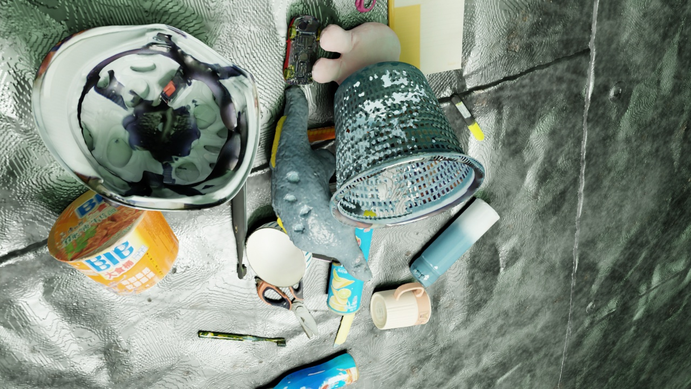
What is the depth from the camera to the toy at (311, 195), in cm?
79.4
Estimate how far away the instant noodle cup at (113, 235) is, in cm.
70.7
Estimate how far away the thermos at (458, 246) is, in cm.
105.9
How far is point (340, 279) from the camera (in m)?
0.92
